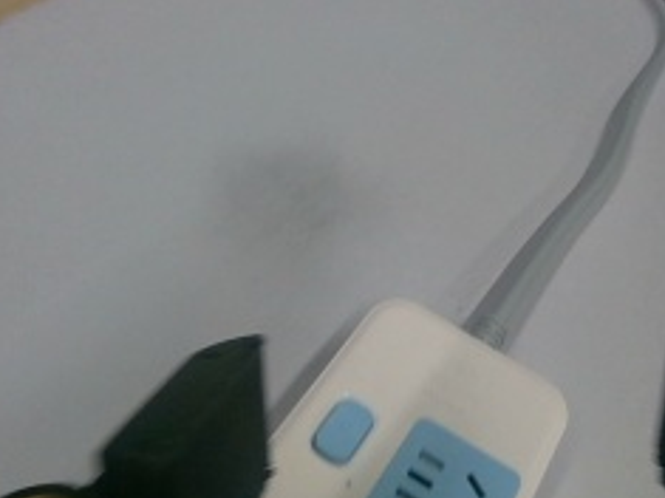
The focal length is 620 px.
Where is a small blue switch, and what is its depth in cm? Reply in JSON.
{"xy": [340, 434], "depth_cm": 17.2}
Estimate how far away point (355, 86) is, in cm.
29.0
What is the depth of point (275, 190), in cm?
25.1
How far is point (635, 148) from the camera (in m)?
0.301
